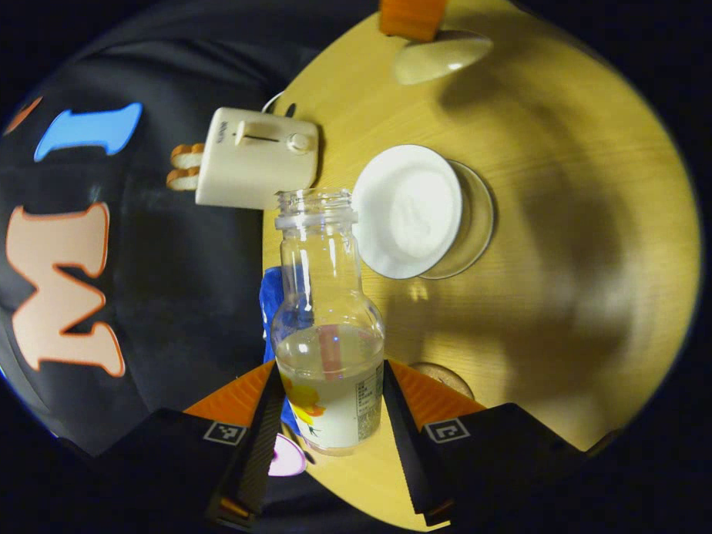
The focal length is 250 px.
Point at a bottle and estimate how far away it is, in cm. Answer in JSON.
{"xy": [328, 328], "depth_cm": 9.6}
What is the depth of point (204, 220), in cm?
43.6
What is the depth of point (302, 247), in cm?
9.5
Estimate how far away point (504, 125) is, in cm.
11.6
